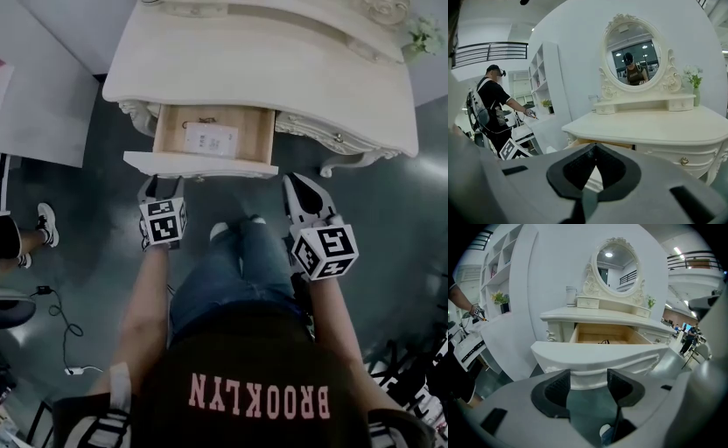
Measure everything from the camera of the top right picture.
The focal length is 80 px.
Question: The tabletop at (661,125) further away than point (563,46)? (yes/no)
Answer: No

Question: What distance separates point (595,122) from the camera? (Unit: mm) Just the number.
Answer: 504

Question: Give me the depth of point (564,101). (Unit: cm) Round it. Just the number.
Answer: 114

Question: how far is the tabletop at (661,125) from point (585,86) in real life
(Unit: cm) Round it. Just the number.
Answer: 78

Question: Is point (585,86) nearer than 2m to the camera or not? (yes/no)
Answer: Yes

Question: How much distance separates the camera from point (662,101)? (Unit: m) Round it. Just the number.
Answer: 0.40

